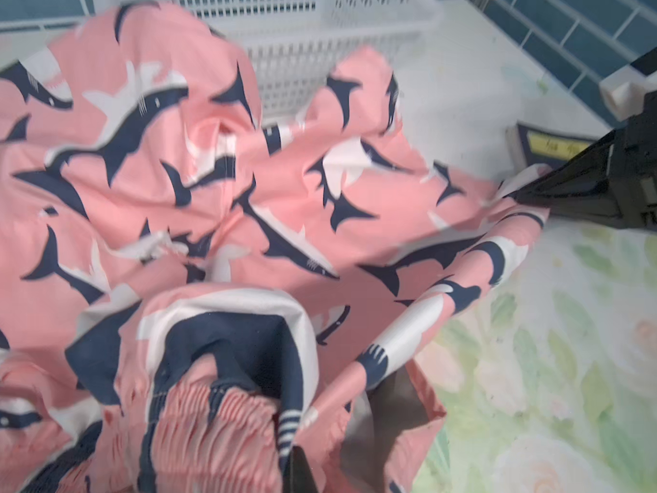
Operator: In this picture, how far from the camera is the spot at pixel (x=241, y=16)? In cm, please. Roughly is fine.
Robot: 49 centimetres
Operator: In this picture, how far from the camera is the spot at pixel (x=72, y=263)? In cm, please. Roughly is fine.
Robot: 19 centimetres
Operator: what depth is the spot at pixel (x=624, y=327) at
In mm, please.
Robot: 343 millimetres
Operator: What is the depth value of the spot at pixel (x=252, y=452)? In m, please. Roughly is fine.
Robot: 0.08 metres
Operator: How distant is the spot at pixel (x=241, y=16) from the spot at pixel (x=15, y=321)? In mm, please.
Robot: 488 millimetres
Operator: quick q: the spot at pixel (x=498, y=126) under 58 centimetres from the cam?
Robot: Yes
